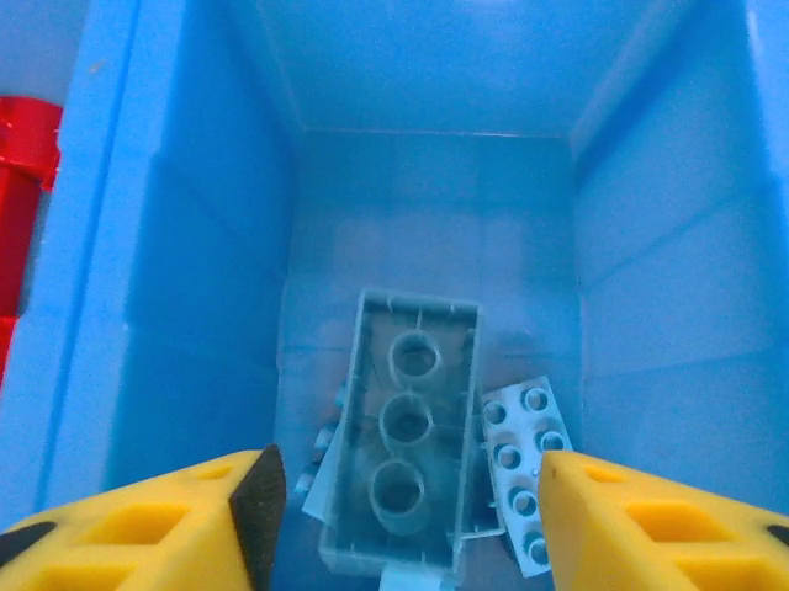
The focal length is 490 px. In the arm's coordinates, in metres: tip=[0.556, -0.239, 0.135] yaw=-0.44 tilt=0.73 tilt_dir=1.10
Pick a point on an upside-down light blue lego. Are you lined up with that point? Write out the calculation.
Upside-down light blue lego: at (407, 431)
Going straight down, the gripper lands at: (403, 464)
Gap right in the picture: about 0.001 m
Gap up in the picture: about 0.009 m
Picture right, in the arm's axes = (cos(yaw), sin(yaw)) = (cos(-0.44), sin(-0.44)) = (0.905, -0.426)
Picture up, in the arm's axes = (-sin(yaw), cos(yaw)) = (0.426, 0.905)
Move = gap right * picture right + gap up * picture up = 0.001 * (0.905, -0.426) + 0.009 * (0.426, 0.905) = (0.005, 0.008) m
Target = tip + move = (0.556, -0.239) + (0.005, 0.008) = (0.561, -0.231) m
Length of the move = sqrt(0.005^2 + 0.008^2) = 0.009 m
Lined up (within 0.02 m)? 0.009 < 0.02, so yes
